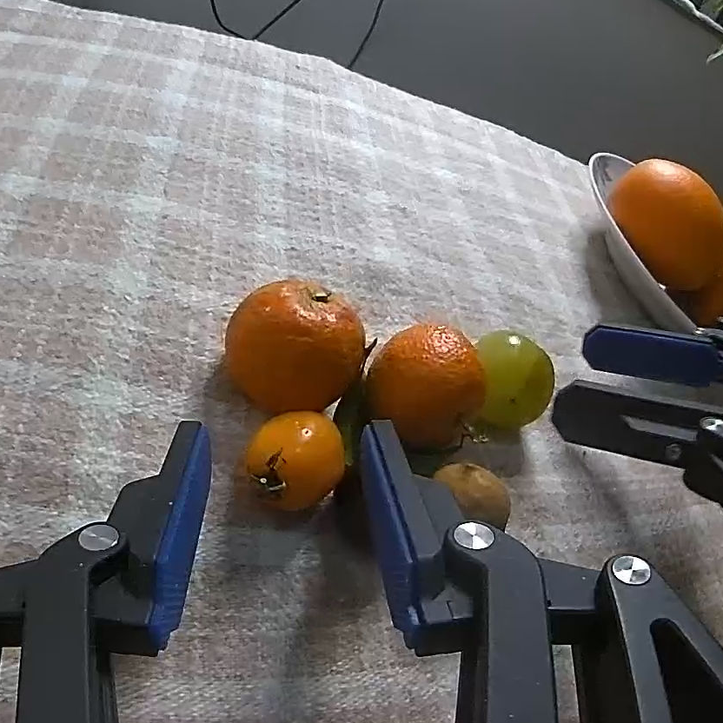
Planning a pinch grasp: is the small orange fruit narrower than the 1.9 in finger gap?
Yep.
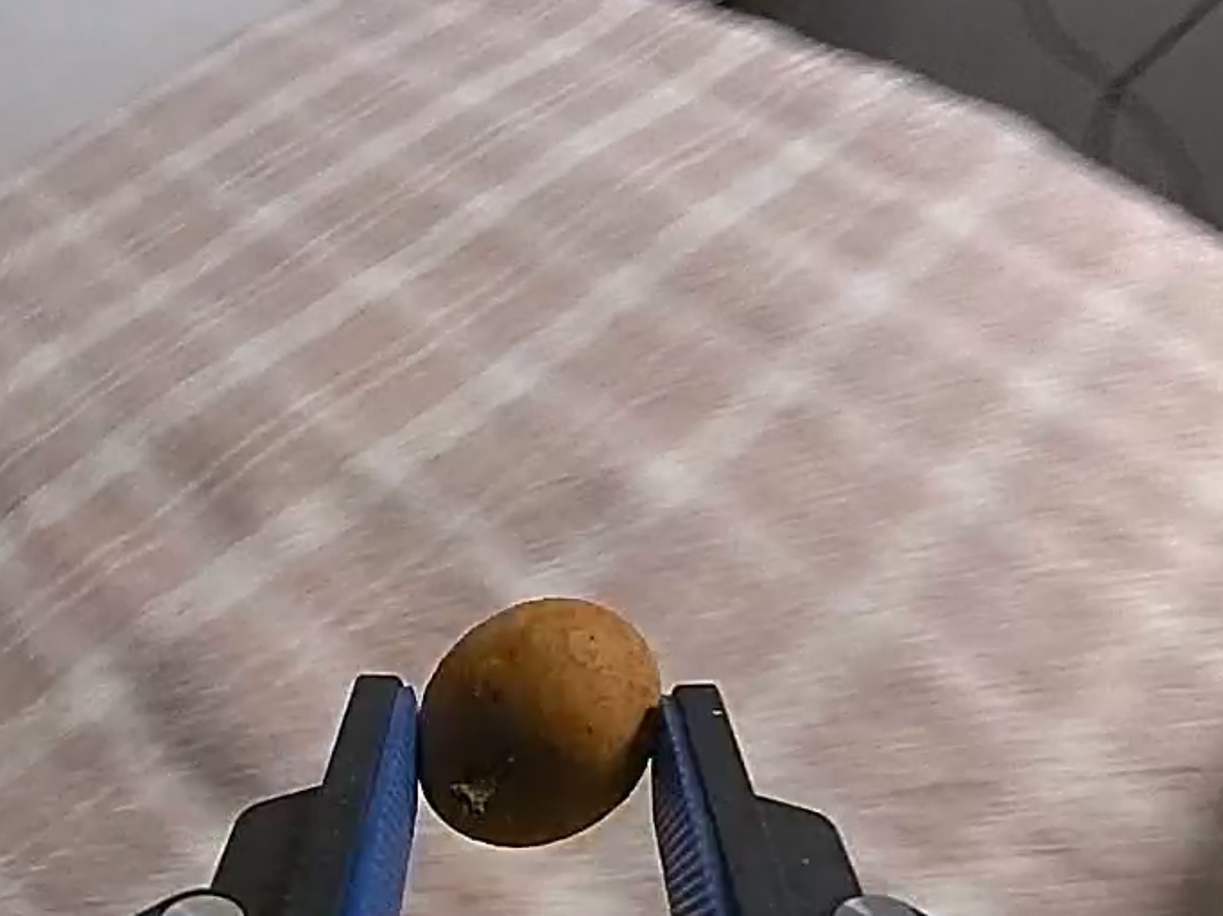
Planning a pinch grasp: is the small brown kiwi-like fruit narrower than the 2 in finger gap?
Yep.
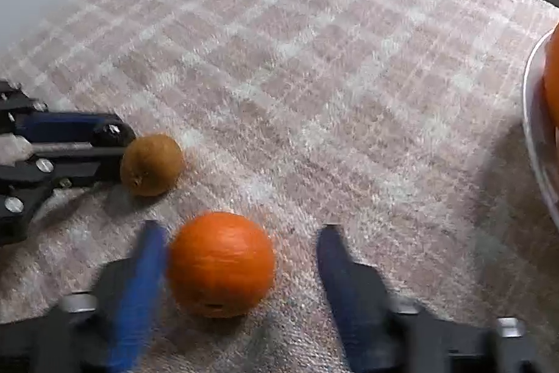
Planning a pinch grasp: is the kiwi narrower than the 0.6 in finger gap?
Nope.
